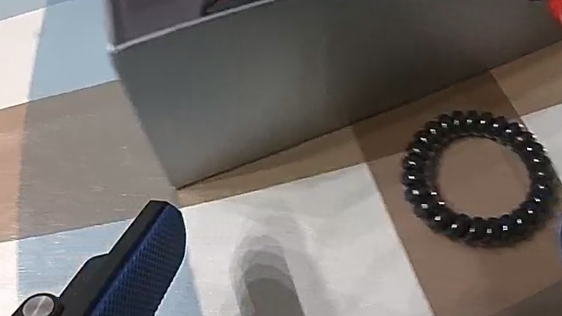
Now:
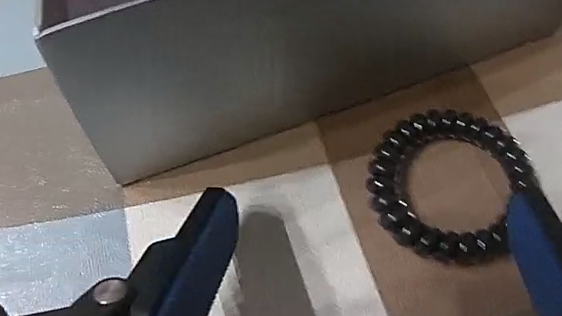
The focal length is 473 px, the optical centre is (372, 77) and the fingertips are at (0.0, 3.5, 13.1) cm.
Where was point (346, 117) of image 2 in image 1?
[380, 120]
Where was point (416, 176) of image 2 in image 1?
[444, 170]
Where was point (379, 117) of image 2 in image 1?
[410, 119]
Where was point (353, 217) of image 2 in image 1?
[389, 208]
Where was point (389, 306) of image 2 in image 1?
[425, 286]
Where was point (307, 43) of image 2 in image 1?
[341, 55]
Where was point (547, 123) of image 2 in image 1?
out of view
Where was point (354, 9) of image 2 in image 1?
[383, 23]
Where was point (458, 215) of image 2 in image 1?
[484, 203]
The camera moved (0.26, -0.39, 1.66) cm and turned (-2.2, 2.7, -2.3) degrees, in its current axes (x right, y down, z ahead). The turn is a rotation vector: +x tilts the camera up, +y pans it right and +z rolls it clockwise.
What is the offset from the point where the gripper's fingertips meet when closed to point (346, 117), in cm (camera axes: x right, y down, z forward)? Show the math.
Same point in image 1: (380, 120)
Lens distortion: small
Without the rotation = (380, 120) rotated by (2.2, -2.7, 2.3) degrees = (356, 102)
Parallax in y = 102 - 117 = -15 px
Pixels from centre = 102 - 77 = 25 px
Depth = (focal length * move down - pixels from centre * move ahead) / parallax = (473 * (-0.39) - 25 * 1.66) / (-15) = (-184.47 - 41.5) / (-15) = -225.97 / (-15) = 15.1 cm
Right of the camera = (x - centre x) * depth / focal length = (346 - 372) * 15.1 / 473 = -0.8 cm
Down from the camera = (y - centre y) * depth / focal length = (117 - 77) * 15.1 / 473 = 1.3 cm
From the fingertips = (right, down, depth) - fingertips = (-0.8, 1.3, 15.1) - (0.0, 3.5, 13.1) = (-0.8, -2.2, 2.0) cm
Would closing now pinch that exact spot? no
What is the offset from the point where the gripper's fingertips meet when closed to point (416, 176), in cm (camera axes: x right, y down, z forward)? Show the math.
Same point in image 1: (444, 170)
Lens distortion: small
Without the rotation = (444, 170) rotated by (2.2, -2.7, 2.3) degrees = (418, 153)
Parallax in y = 153 - 176 = -23 px
Pixels from centre = 153 - 77 = 76 px
Depth = (focal length * move down - pixels from centre * move ahead) / parallax = (473 * (-0.39) - 76 * 1.66) / (-23) = (-184.47 - 126.16) / (-23) = -310.63 / (-23) = 13.5 cm
Right of the camera = (x - centre x) * depth / focal length = (416 - 372) * 13.5 / 473 = 1.3 cm
Down from the camera = (y - centre y) * depth / focal length = (176 - 77) * 13.5 / 473 = 2.8 cm
From the fingertips = (right, down, depth) - fingertips = (1.3, 2.8, 13.5) - (0.0, 3.5, 13.1) = (1.3, -0.7, 0.4) cm
Would closing now pinch that exact spot? maybe
